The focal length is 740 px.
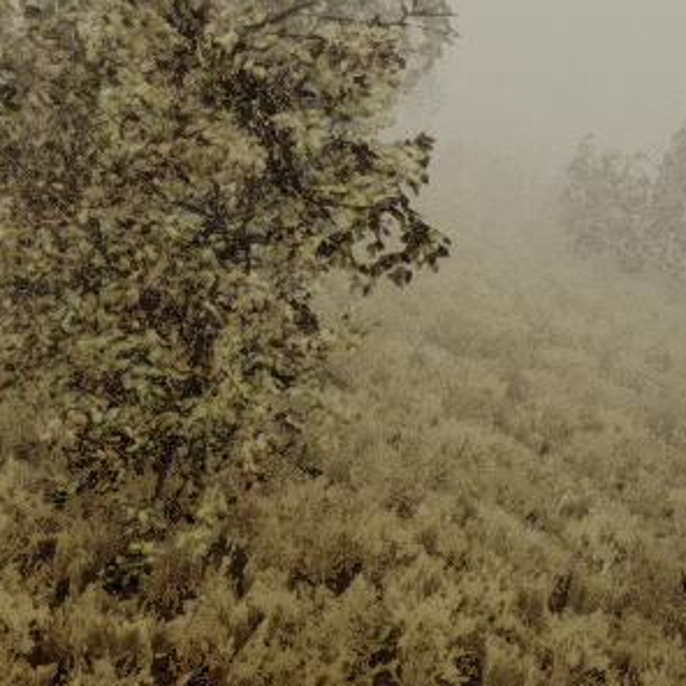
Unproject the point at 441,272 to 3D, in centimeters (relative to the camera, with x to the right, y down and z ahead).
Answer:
(178, -127, 1296)

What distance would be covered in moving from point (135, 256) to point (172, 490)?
2635 mm

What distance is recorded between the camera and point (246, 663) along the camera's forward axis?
412cm

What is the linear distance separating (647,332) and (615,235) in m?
5.45

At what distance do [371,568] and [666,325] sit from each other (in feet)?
33.4

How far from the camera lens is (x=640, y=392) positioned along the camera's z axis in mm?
10576

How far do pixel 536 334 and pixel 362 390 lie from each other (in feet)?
13.7

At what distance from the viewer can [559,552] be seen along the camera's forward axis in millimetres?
5858

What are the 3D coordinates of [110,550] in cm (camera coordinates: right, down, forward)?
(-154, 138, 525)

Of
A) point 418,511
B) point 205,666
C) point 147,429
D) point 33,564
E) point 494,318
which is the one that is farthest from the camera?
point 494,318

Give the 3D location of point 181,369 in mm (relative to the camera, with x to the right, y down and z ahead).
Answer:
(-942, 145, 4550)

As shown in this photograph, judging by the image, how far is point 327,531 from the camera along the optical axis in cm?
535

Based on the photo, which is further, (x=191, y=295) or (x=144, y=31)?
(x=191, y=295)

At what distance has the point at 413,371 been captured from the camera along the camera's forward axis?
9.03 metres

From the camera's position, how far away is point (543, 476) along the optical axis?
7612 millimetres

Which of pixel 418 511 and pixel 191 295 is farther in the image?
pixel 418 511

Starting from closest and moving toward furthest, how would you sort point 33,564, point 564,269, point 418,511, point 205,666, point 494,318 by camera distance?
point 205,666, point 33,564, point 418,511, point 494,318, point 564,269

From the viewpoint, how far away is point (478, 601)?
213 inches

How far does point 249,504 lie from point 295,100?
3.46m

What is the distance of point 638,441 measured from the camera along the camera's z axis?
326 inches

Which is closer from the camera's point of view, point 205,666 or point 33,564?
point 205,666

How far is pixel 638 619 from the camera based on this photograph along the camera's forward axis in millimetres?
5296

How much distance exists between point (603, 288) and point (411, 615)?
11.6 metres
